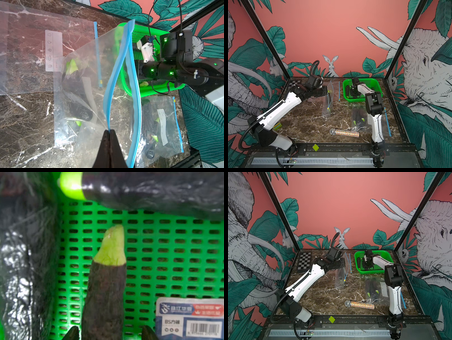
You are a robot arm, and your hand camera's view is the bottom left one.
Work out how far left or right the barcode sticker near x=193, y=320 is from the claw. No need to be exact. Right 66 millimeters.
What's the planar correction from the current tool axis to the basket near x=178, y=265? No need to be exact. Right 52 millimeters; up 48 millimeters.
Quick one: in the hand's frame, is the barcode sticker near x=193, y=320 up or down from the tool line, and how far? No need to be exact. Up 10 millimeters.
